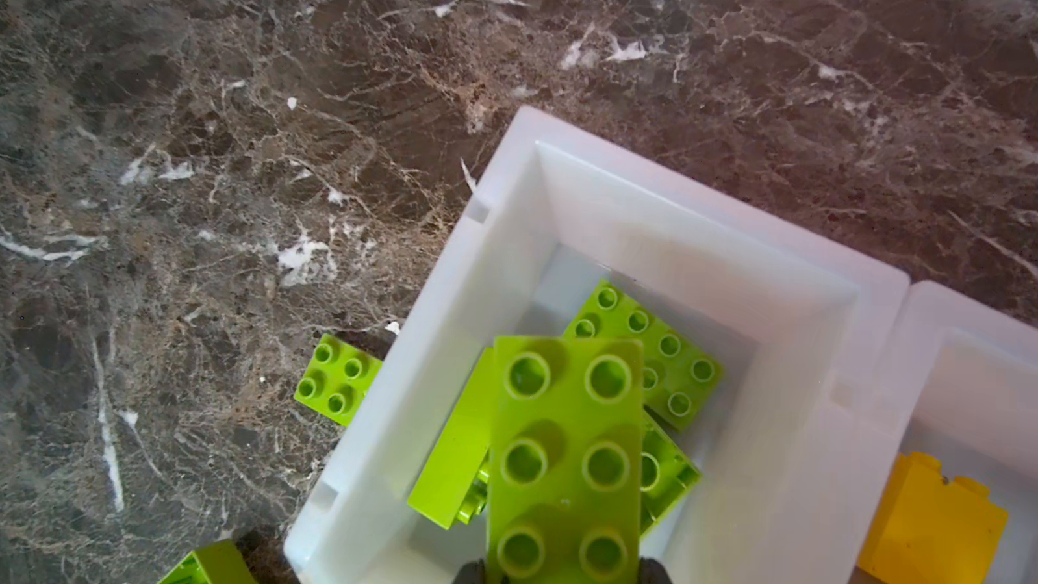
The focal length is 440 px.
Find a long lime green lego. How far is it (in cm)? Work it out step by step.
Location: (564, 471)
Opposite edges: (487, 505), (640, 505)
Size in the image = 640 - 487 = 153 px
Real size: about 3.0 cm
Distance from the camera = focal length * real size / size in the image = 440 * 3.0 / 153 = 8.6 cm
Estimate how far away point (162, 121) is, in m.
0.247
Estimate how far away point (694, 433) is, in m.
0.186
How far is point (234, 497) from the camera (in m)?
0.207
